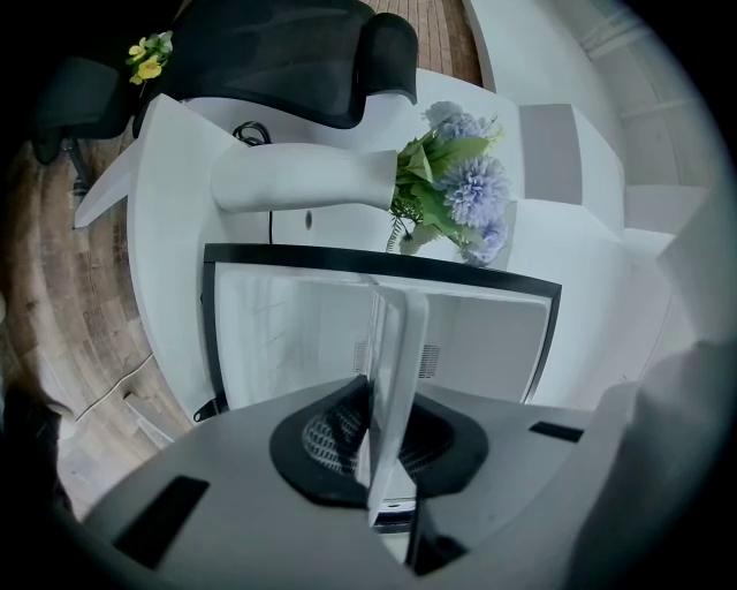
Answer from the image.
In this picture, how far from the camera is pixel (503, 316), in inches?

9.4

the depth at pixel (299, 247), in inches?

6.1

pixel (326, 279) vs pixel (342, 334), which is further away

pixel (342, 334)

